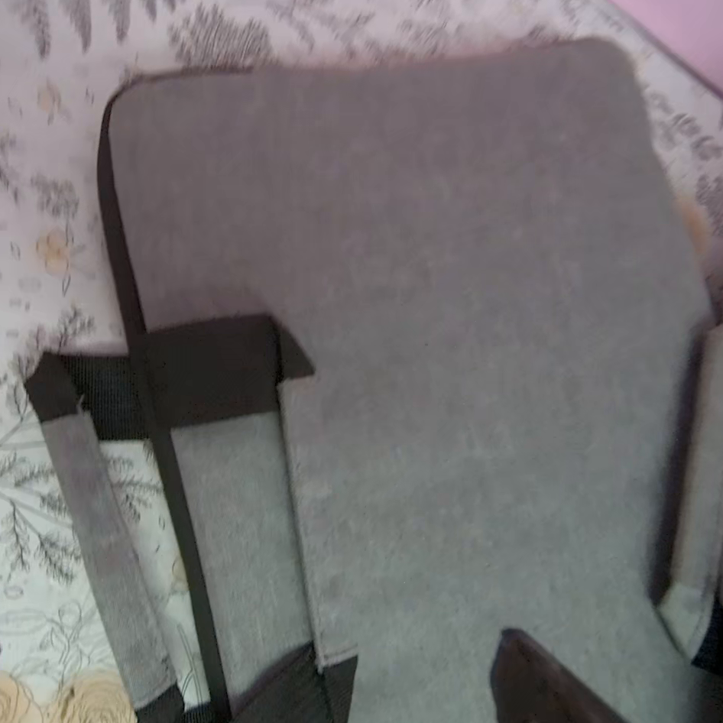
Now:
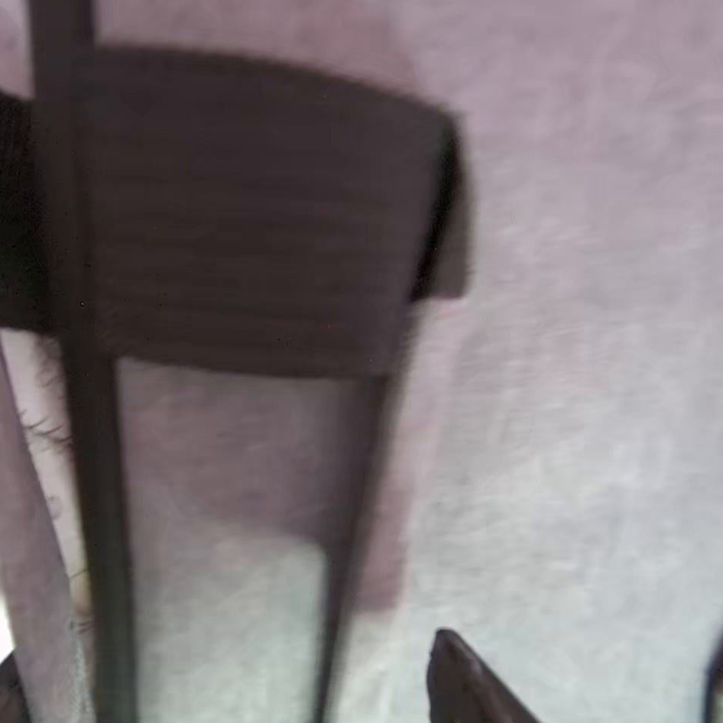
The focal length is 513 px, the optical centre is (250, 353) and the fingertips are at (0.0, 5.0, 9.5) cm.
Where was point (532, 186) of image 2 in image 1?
[337, 321]
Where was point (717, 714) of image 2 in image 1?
[668, 627]
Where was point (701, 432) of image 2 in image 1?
[528, 416]
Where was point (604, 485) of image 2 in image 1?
[461, 458]
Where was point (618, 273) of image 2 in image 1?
[410, 344]
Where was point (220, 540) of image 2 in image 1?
[227, 504]
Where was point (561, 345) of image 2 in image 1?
[388, 386]
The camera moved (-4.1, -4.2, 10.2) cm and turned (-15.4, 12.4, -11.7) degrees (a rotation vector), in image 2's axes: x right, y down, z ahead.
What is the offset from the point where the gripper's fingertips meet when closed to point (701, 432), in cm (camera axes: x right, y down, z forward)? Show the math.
Match in image 1: (528, 416)
Lens distortion: small
Corrected for the turn = (528, 416) rotated by (15.4, -12.4, 11.7) degrees = (393, 318)
Shift in x = 393 − 701 = -308 px
Pixels from centre = 393 − 250 = 143 px
Depth = (focal length × move right − pixels from centre × move ahead) / shift = (513 × (-4.1) − 143 × 10.2) / (-308) = (-2103.3 − 1458.6) / (-308) = -3561.9 / (-308) = 11.6 cm
Right of the camera = (x − centre x) × depth / focal length = (701 − 250) × 11.6 / 513 = 10.2 cm
Down from the camera = (y − centre y) × depth / focal length = (432 − 353) × 11.6 / 513 = 1.8 cm
Offset = (right, down, depth) − fingertips = (10.2, 1.8, 11.6) − (0.0, 5.0, 9.5) = (10.2, -3.2, 2.1) cm
Is that point where the fingertips would close? no
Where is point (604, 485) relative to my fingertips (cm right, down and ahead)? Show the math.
Match in image 1: (461, 458)
Lens distortion: small
Corrected for the turn = (461, 458) rotated by (15.4, -12.4, 11.7) degrees = (327, 343)
Shift in x = 327 − 604 = -277 px
Pixels from centre = 327 − 250 = 77 px
Depth = (focal length × move right − pixels from centre × move ahead) / shift = (513 × (-4.1) − 77 × 10.2) / (-277) = (-2103.3 − 785.4) / (-277) = -2888.7 / (-277) = 10.4 cm
Right of the camera ≈ 7.2 cm
Down from the camera ≈ 2.5 cm
Offset = (right, down, depth) − fingertips = (7.2, 2.5, 10.4) − (0.0, 5.0, 9.5) = (7.2, -2.5, 0.9) cm
Is that point where the fingertips would close? no
